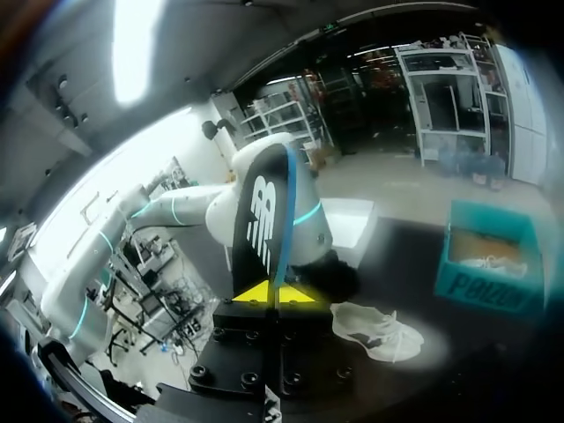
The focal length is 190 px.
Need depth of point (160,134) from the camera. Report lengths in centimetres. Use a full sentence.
In camera coordinates, point (160,134) has a depth of 364 cm.

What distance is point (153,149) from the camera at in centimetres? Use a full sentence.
Relative to the camera, point (153,149) sits at a depth of 359 cm.

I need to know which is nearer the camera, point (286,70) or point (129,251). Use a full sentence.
Comparing point (286,70) and point (129,251), the smaller distance from the camera belongs to point (129,251).

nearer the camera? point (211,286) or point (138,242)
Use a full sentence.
Of point (211,286) and point (138,242), the camera is closer to point (211,286).

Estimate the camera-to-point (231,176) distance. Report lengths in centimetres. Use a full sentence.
In this image, the depth of point (231,176) is roughly 498 cm.

